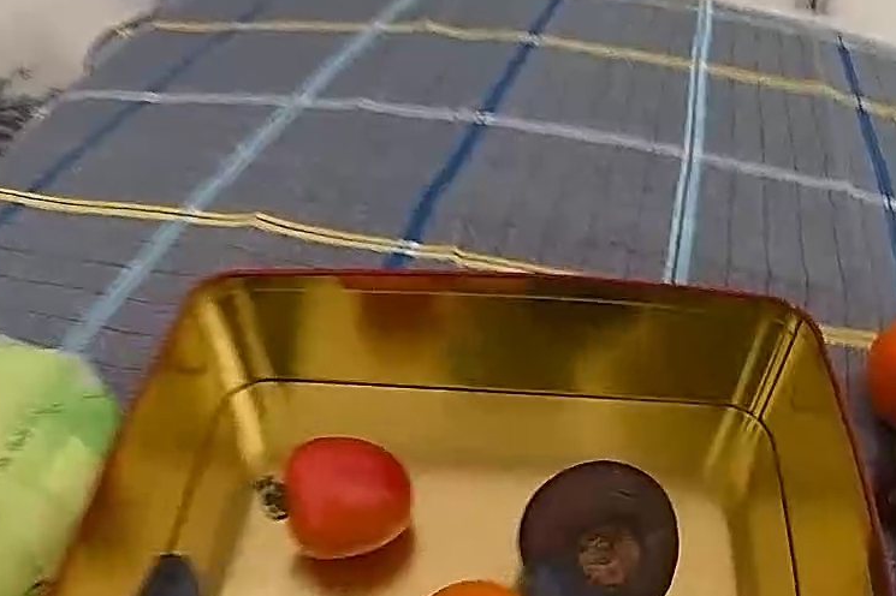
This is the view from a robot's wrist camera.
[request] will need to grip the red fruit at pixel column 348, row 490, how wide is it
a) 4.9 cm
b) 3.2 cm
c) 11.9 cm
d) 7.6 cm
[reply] b)
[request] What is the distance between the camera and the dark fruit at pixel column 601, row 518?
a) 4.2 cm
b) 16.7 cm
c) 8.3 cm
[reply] b)
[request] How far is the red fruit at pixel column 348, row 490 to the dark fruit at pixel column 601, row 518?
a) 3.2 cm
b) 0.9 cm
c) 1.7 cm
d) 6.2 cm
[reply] d)
